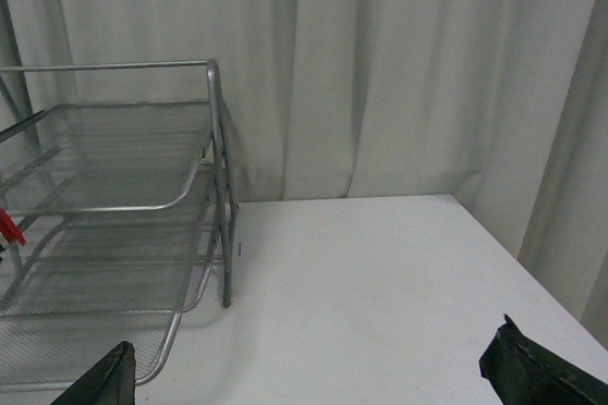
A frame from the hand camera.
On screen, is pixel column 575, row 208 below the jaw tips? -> nope
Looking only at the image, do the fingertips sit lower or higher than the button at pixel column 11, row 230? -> lower
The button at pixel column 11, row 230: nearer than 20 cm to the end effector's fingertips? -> nope
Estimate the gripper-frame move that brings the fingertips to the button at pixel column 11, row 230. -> left: 21.5 cm, then down: 9.8 cm, then forward: 24.0 cm
